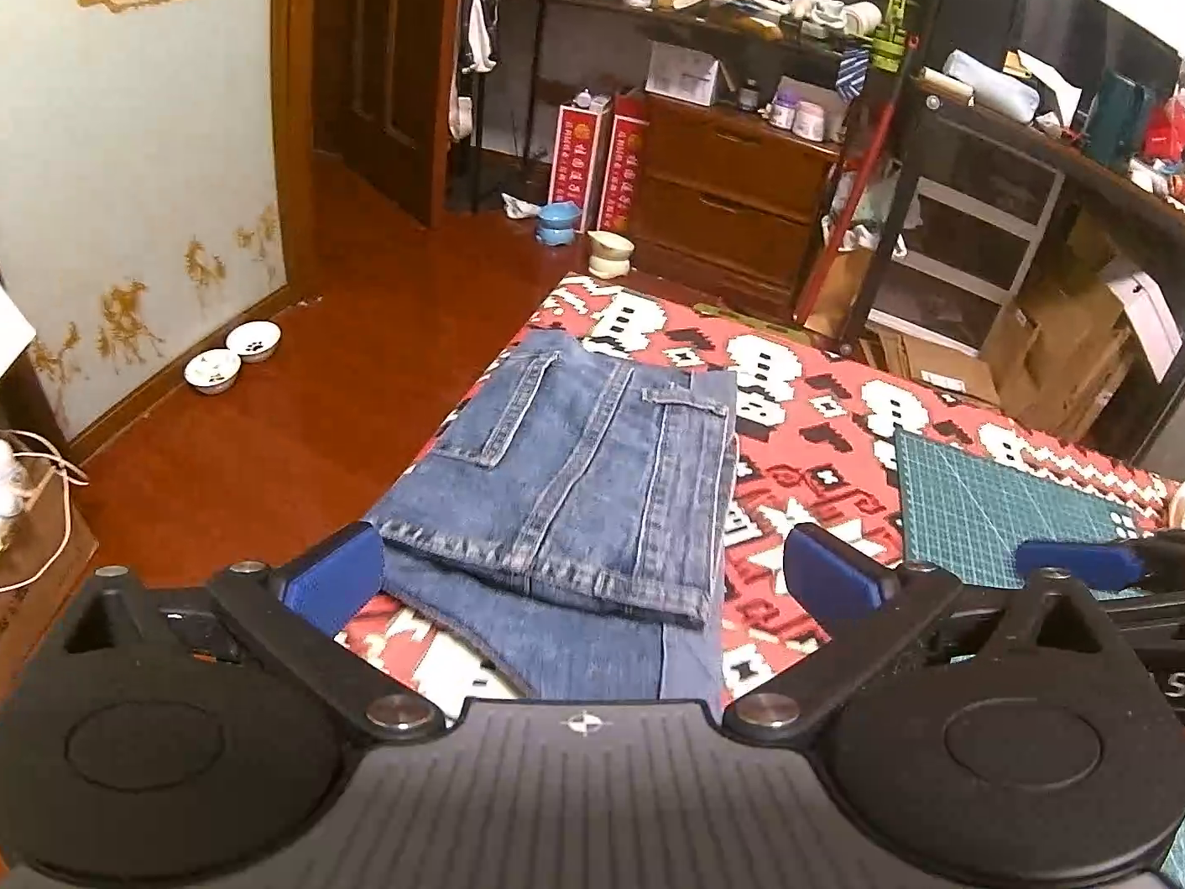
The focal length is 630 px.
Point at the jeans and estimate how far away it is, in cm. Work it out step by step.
Location: (555, 526)
Edge pixels: (379, 502), (720, 527)
Apparent size = sqrt((720 - 379)^2 + (527 - 502)^2) = 342 px
Real size: about 19.2 cm
Distance = focal length * real size / apparent size = 630 * 19.2 / 342 = 35.4 cm
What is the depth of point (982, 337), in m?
1.563
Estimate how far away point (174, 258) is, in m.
0.996
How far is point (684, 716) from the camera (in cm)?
5.9
